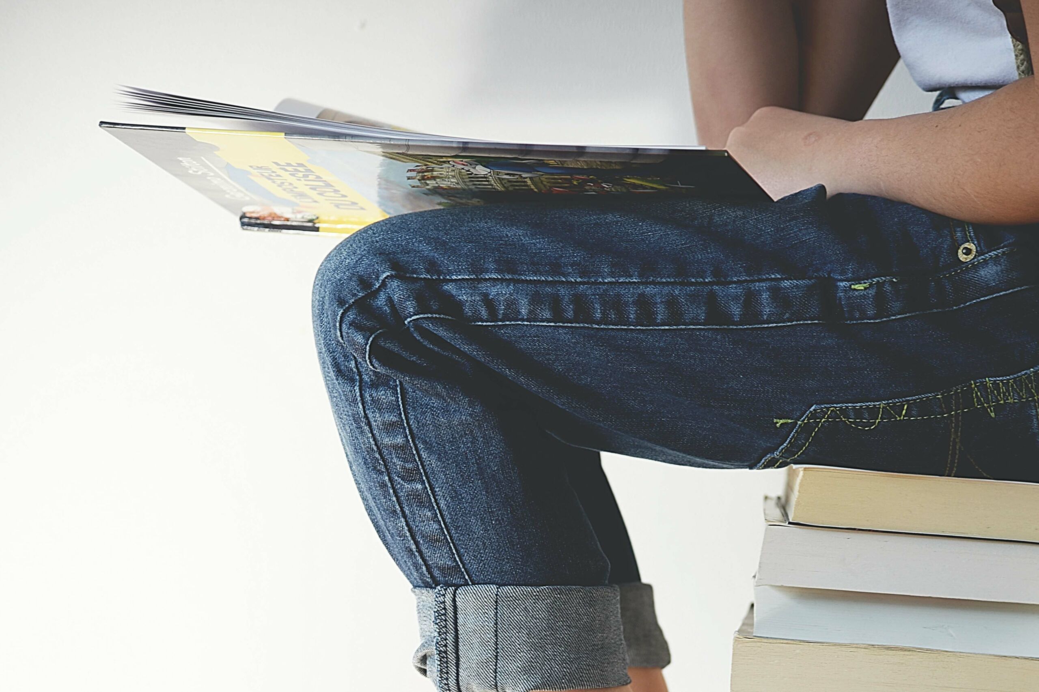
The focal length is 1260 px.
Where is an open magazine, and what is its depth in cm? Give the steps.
Position in the image: (391, 165)
Edge pixels: (100, 124), (765, 196)
Apparent span = √((765 − 100)² + (196 − 124)²) = 669 px
Physical span ≈ 39.0 cm
Depth = focal length × physical span ÷ apparent span = 1260 × 39.0 ÷ 669 = 73.5 cm
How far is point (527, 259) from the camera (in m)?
0.654
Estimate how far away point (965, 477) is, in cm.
69.6
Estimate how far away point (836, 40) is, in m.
0.968
